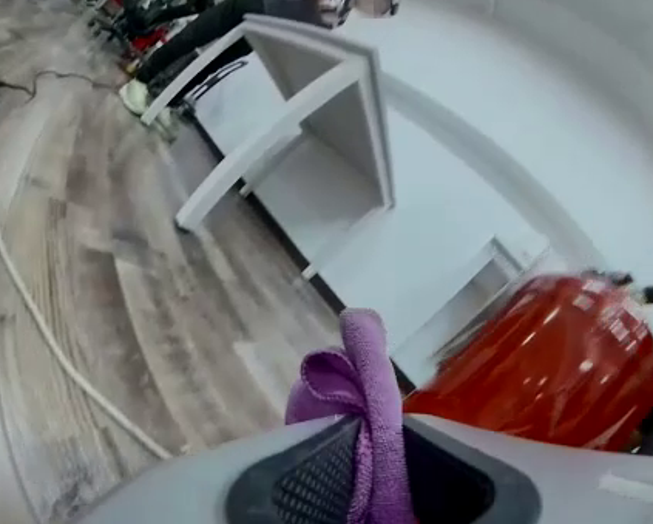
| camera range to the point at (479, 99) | 129.4 cm |
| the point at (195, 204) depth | 64.2 cm |
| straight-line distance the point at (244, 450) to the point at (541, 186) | 168.3 cm |
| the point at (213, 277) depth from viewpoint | 60.8 cm |
